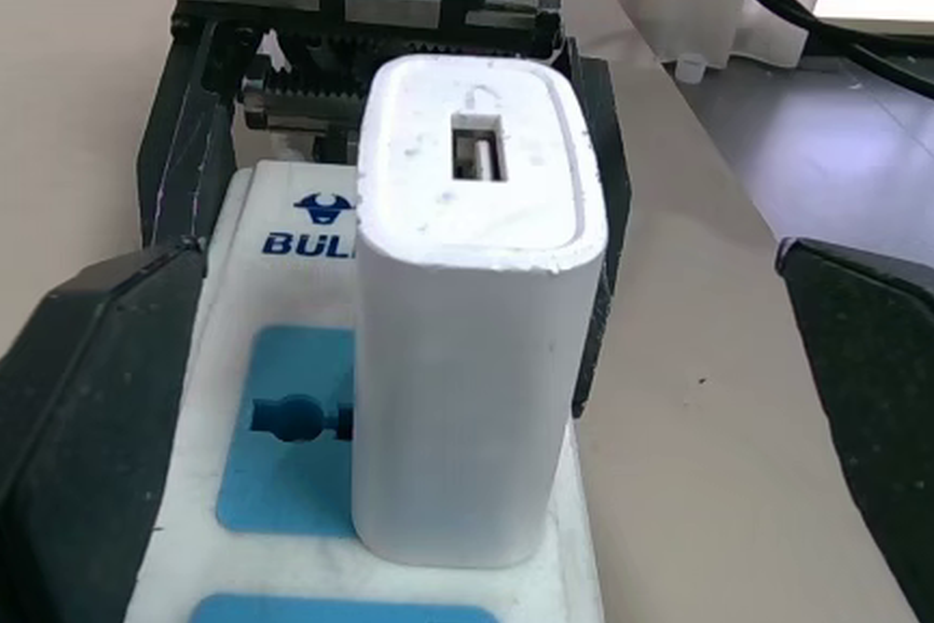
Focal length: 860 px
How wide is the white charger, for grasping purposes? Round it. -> 0.02 m
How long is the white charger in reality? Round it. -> 0.06 m
